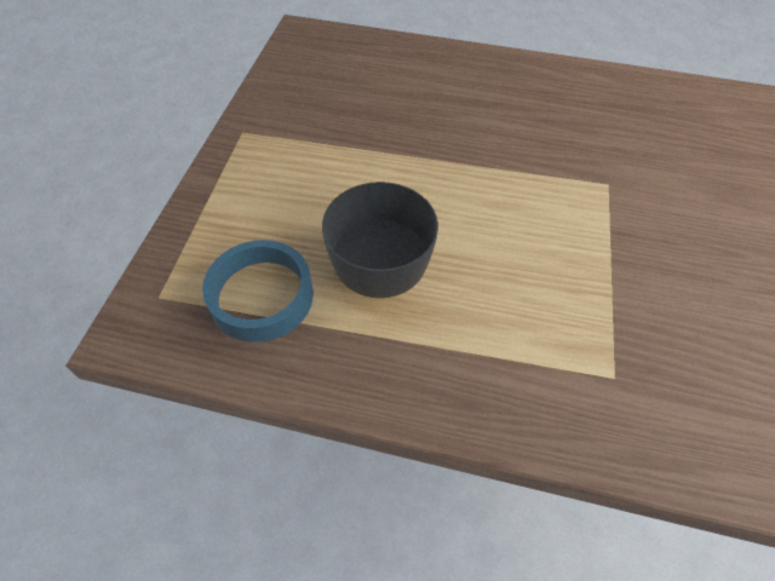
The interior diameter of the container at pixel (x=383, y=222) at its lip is 10 centimetres.
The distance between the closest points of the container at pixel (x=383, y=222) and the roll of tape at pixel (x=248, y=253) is 2 centimetres.
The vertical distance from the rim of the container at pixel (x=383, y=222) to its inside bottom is 4 centimetres.
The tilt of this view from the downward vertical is 34 degrees.
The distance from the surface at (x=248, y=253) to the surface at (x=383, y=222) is 13 centimetres.
